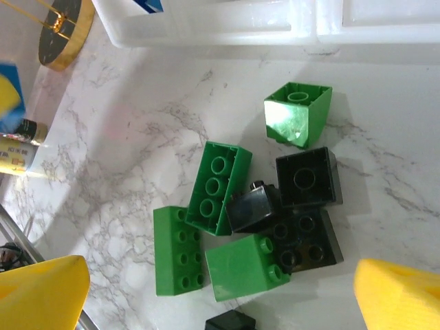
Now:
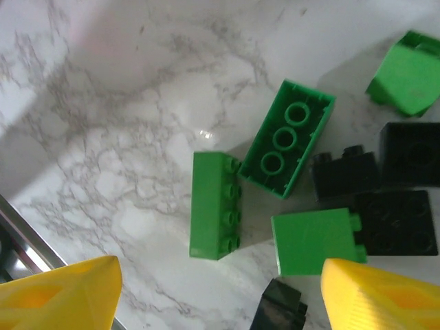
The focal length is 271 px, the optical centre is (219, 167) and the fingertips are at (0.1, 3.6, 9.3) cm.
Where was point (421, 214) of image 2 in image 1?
[310, 230]
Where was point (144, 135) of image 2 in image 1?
[135, 202]
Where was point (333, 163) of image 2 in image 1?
[240, 199]
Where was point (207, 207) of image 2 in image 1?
[164, 251]
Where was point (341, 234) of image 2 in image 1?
[253, 258]
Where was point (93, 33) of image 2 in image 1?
[101, 134]
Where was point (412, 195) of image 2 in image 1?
[304, 214]
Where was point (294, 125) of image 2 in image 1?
[218, 174]
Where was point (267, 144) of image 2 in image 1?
[203, 193]
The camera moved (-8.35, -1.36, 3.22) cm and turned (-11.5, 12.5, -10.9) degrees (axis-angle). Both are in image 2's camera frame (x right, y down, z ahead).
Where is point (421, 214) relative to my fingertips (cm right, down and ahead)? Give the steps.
Same point in image 1: (310, 230)
Lens distortion: small
Without the rotation = (310, 230) rotated by (11.5, -12.5, 10.9) degrees = (239, 183)
Disparity in x = 239 - 421 = -182 px
Pixels from centre = 239 - 219 = 20 px
Depth = (focal length × move right - pixels from centre × move ahead) / disparity = (271 × (-8.35) - 20 × 3.22) / (-182) = (-2262.85 - 64.4) / (-182) = -2327.25 / (-182) = 12.8 cm
Right of the camera = (x - centre x) × depth / focal length = (421 - 219) × 12.8 / 271 = 9.5 cm
Down from the camera = (y - centre y) × depth / focal length = (214 - 167) × 12.8 / 271 = 2.2 cm
From the fingertips = (right, down, depth) - fingertips = (9.5, 2.2, 12.8) - (0.1, 3.6, 9.3) = (9.4, -1.4, 3.5) cm
Between the fingers? no
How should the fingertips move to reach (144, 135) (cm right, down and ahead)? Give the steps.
Same point in image 1: (135, 202)
Lens distortion: small
Without the rotation = (135, 202) rotated by (11.5, -12.5, 10.9) degrees = (64, 124)
Disparity in x = 64 - 144 = -80 px
Pixels from centre = 64 - 219 = -155 px
Depth = (focal length × move right - pixels from centre × move ahead) / disparity = (271 × (-8.35) - (-155) × 3.22) / (-80) = (-2262.85 - (-499.1)) / (-80) = -1763.75 / (-80) = 22.0 cm
Right of the camera = (x - centre x) × depth / focal length = (144 - 219) × 22.0 / 271 = -6.1 cm
Down from the camera = (y - centre y) × depth / focal length = (135 - 167) × 22.0 / 271 = -2.6 cm
From the fingertips = (right, down, depth) - fingertips = (-6.1, -2.6, 22.0) - (0.1, 3.6, 9.3) = (-6.2, -6.2, 12.7) cm
Between the fingers? no
